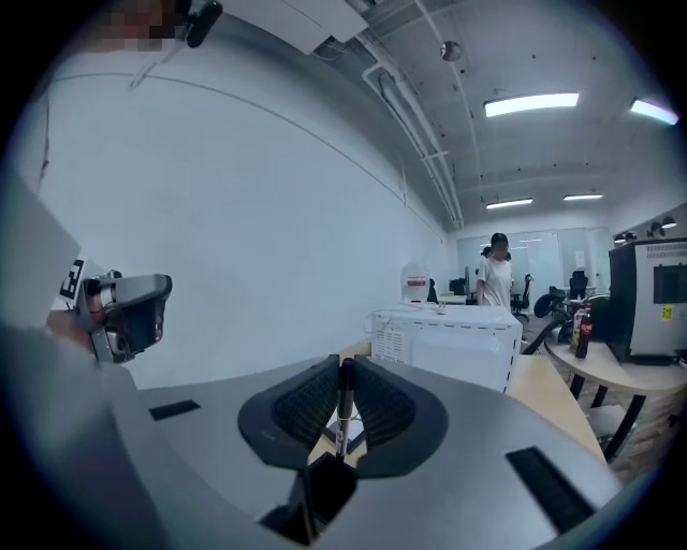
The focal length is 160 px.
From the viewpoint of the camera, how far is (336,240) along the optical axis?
107.5 cm

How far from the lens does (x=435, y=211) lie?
3.649 m

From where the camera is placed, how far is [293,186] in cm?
83.0

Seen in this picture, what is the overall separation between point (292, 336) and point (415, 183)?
3080 millimetres

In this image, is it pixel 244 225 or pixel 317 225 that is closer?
pixel 244 225

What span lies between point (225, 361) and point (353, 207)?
4.120 ft

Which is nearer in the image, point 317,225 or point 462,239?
point 317,225

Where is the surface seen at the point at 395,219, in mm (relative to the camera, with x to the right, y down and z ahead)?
(576, -639, 1785)

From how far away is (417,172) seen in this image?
271.9cm

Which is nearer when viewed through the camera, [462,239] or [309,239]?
[309,239]

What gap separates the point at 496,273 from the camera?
4.213ft

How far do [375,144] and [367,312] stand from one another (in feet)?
6.241

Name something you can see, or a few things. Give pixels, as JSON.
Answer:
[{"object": "pen", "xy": [344, 413]}]

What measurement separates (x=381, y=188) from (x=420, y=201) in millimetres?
1515

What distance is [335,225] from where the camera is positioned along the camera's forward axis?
107.0cm

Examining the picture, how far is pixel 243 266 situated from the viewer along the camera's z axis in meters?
0.639

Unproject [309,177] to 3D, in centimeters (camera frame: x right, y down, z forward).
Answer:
(-22.5, -60.3, 90.9)

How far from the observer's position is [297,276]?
846 mm
